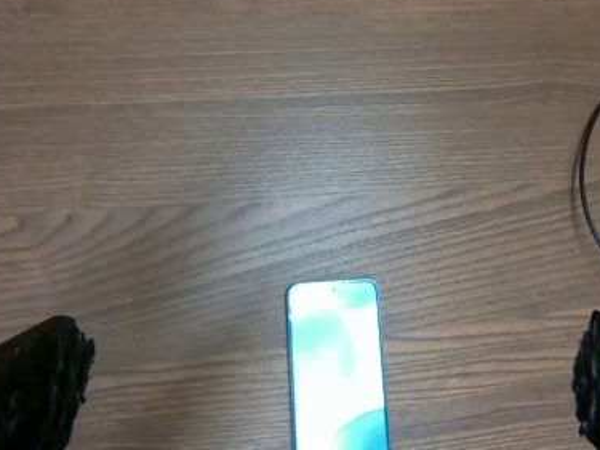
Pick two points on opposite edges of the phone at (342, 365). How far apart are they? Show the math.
Actual size: about 7.6 cm
Edge pixels: (289, 368), (382, 363)
Apparent size = sqrt((382 - 289)^2 + (368 - 363)^2) = 93 px
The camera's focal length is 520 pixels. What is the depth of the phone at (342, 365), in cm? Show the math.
Depth = focal length * actual size / apparent size = 520 * 7.6 / 93 = 42.5 cm
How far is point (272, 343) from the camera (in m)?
0.42
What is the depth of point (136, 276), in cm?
41.1
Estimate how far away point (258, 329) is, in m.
0.42
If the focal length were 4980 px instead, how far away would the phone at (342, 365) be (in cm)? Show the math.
Depth = focal length * actual size / apparent size = 4980 * 7.6 / 93 = 407.0 cm
